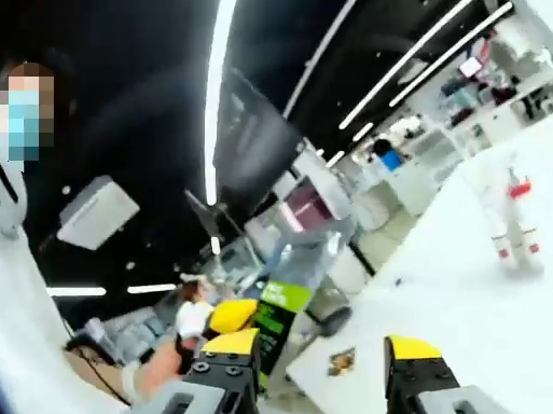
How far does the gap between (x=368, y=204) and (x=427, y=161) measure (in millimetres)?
1713

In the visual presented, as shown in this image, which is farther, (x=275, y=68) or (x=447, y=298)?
(x=275, y=68)

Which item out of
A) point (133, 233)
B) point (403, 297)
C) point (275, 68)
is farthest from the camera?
point (133, 233)

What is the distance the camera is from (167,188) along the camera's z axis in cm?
316.8

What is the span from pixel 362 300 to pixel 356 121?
5.26m

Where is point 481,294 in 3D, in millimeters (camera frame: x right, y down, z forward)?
(305, 128, 221)

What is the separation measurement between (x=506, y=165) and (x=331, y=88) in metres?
4.20

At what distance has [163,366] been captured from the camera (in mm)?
206

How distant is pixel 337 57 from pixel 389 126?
2.31m

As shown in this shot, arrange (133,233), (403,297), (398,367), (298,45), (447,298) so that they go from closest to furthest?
(398,367)
(447,298)
(403,297)
(298,45)
(133,233)

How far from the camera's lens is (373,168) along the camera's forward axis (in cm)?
302.1

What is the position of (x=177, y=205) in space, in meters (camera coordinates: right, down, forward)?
(-1.683, -0.061, 3.612)

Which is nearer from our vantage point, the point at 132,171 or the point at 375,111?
the point at 132,171

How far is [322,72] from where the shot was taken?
3.22 meters

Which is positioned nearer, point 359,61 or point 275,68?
point 275,68

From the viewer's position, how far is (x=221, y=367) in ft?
0.23

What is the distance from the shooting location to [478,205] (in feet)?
1.45

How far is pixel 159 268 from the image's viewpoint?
4.46m

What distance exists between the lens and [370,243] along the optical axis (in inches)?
123.76

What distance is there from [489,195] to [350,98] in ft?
15.69

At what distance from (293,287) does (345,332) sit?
0.37m

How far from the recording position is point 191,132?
8.832 ft

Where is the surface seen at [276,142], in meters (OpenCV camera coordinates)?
(-0.004, -0.193, 0.672)
